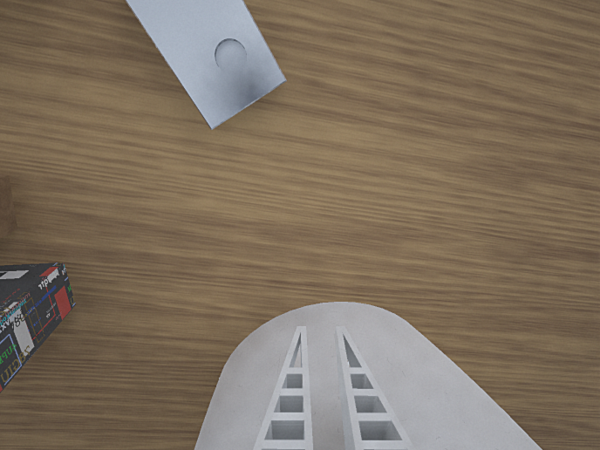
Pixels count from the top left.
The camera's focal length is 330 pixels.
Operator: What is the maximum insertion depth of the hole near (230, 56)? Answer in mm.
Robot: 5
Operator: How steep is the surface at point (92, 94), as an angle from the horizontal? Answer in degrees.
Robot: 0
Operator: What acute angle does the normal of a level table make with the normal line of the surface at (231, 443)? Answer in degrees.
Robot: 84
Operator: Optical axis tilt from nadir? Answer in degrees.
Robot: 22
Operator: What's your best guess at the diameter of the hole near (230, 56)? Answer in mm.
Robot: 12
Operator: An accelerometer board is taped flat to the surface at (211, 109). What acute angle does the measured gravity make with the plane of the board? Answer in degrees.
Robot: 90
